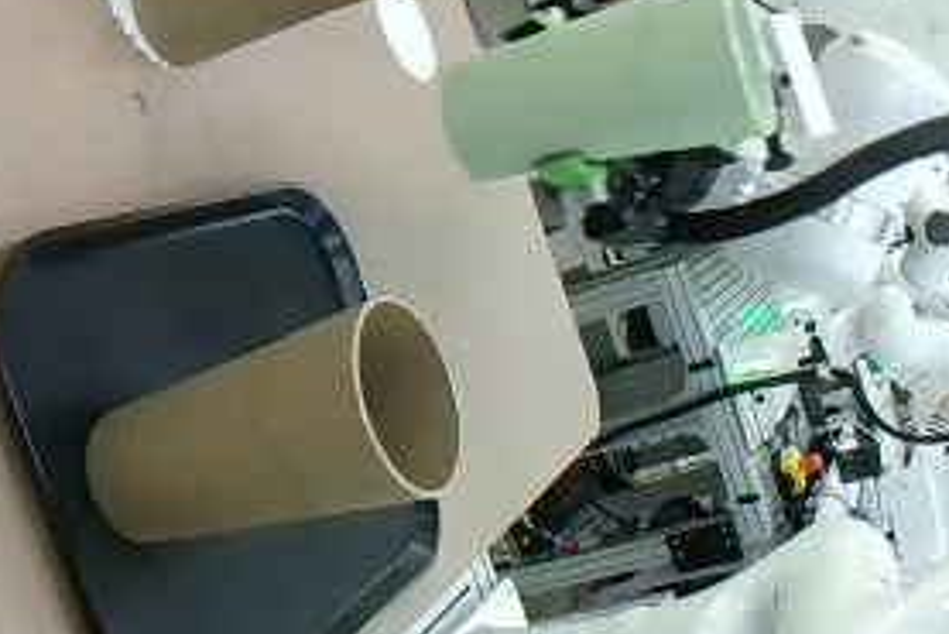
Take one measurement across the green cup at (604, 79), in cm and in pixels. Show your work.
Real size ≈ 7.3 cm
Edges: (585, 22), (630, 155)
Size in pixels = √((630 - 585)² + (155 - 22)²) = 140 px
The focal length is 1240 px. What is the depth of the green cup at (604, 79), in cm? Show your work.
Distance from the camera = focal length × real size / size in pixels = 1240 × 7.3 / 140 = 64.7 cm
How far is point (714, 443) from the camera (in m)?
2.632
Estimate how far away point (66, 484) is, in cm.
54.5
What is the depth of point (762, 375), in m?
2.510
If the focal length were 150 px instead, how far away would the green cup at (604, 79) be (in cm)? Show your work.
Distance from the camera = focal length × real size / size in pixels = 150 × 7.3 / 140 = 7.8 cm
